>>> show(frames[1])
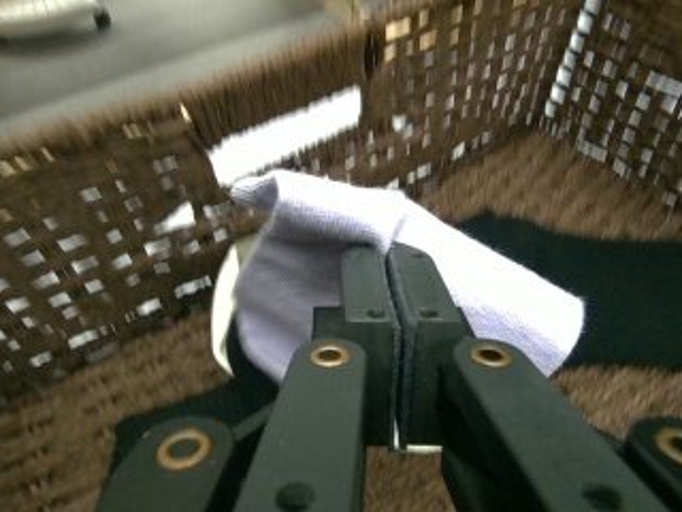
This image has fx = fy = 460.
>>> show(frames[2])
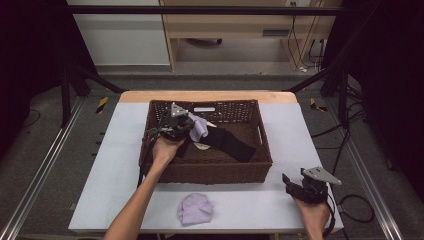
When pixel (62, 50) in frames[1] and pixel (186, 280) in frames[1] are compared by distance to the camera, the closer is pixel (186, 280) in frames[1].
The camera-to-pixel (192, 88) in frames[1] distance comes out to 0.166 metres.
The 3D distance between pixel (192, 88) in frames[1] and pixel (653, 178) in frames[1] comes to 0.257 metres.
